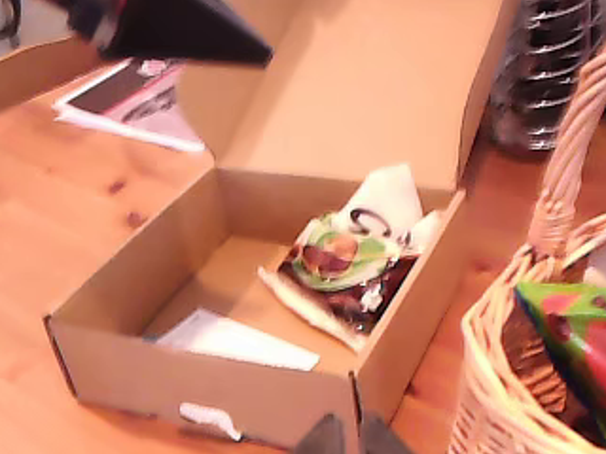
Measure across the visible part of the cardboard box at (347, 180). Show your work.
Actual span ≈ 22.4 cm
Opposite edges: (182, 98), (463, 238)
Apparent span = √((463 - 182)² + (238 - 98)²) = 314 px
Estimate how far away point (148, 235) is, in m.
0.577
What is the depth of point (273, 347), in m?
0.553
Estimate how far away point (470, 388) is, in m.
0.346
